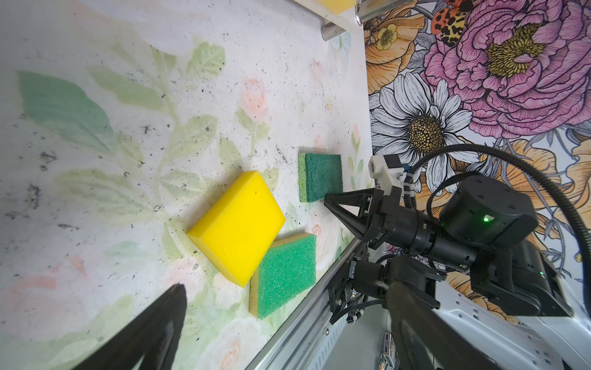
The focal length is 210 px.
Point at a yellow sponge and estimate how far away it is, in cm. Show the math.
Position in the image: (235, 232)
Opposite edges: (212, 262), (273, 197)
Size in the image = √((273 - 212)² + (262 - 197)²) = 89 px
Actual size ≈ 8.4 cm
Distance = focal length · actual size / size in the image = 210 · 8.4 / 89 = 19.8 cm
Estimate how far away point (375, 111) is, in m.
0.664
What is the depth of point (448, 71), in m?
0.539
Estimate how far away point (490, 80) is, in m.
0.497
